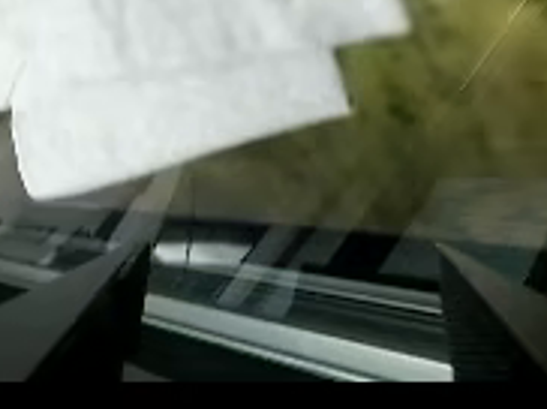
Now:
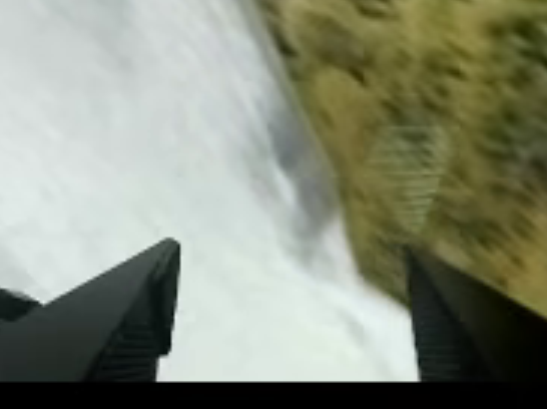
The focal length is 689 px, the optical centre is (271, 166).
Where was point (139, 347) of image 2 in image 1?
on the gripper
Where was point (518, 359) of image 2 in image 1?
on the gripper
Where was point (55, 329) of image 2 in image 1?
on the gripper
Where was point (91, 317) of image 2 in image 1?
on the gripper
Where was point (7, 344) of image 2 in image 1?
on the gripper
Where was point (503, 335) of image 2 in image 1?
on the gripper
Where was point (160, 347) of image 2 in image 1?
on the gripper
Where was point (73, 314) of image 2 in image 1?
on the gripper
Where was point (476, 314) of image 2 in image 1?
on the gripper
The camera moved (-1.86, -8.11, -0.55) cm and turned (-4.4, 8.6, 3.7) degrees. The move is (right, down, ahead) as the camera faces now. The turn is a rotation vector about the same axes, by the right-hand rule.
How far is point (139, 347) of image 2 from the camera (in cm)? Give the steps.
Match in image 1: it moves with the camera, so can't triangulate
Estimated depth ≈ 13.8 cm
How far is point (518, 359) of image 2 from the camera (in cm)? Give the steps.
Match in image 1: it moves with the camera, so can't triangulate
Estimated depth ≈ 10.5 cm
